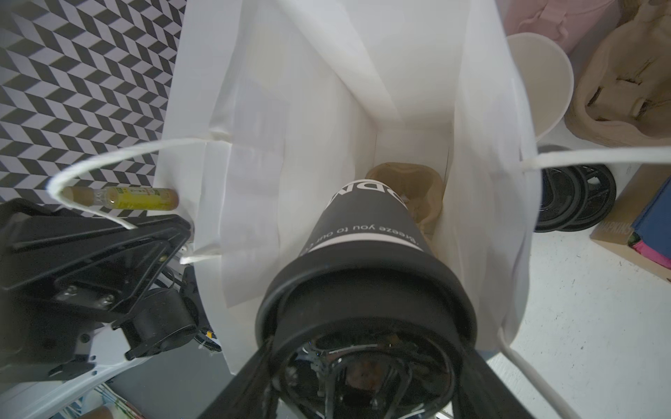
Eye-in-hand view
Q1. Of the surface at (601,280) and the surface at (557,91), which lies nearer to the camera?
A1. The surface at (557,91).

Q2. Does the camera see the surface at (586,308) from a shorter distance than the surface at (628,245)?
A2. No.

Q3. Which of these is closer to the viewer: the surface at (216,30) or the surface at (275,361)?
A3. The surface at (275,361).

